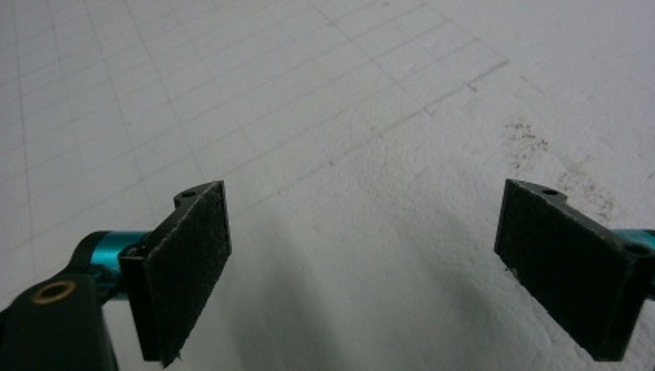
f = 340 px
Question: Say how far the point at 125,215 is from the point at 414,93. Report lengths in millimeters.
Answer: About 135 mm

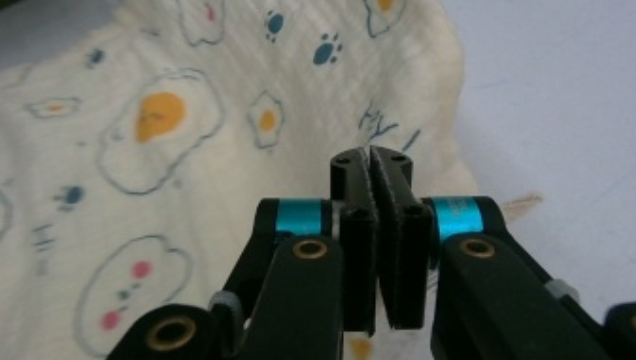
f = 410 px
Question: Say how far the point at 391,189 is from the point at 521,164. Report lengths in millimeters.
Answer: About 125 mm

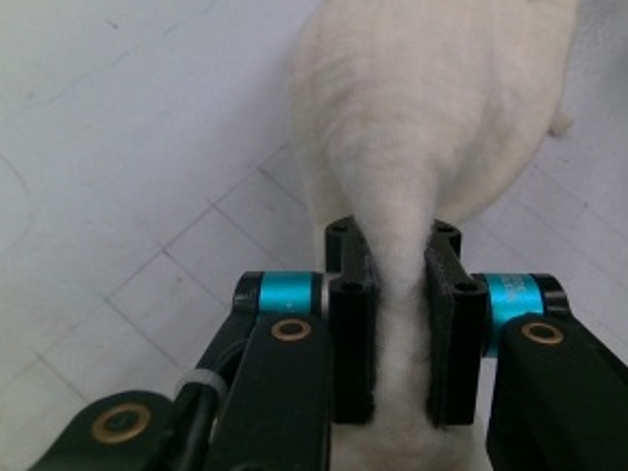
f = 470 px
Question: Say how far the point at 88,215 is from the point at 183,398. Report lengths in millimeters.
Answer: About 90 mm

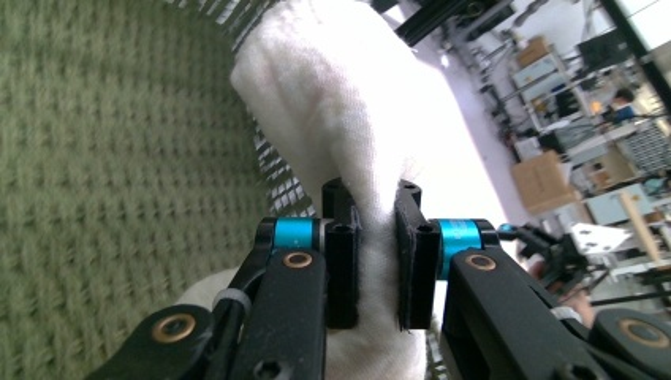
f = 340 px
Question: Say how far the point at 103,92 is from the point at 290,311. Report lengths in millimeters.
Answer: About 252 mm

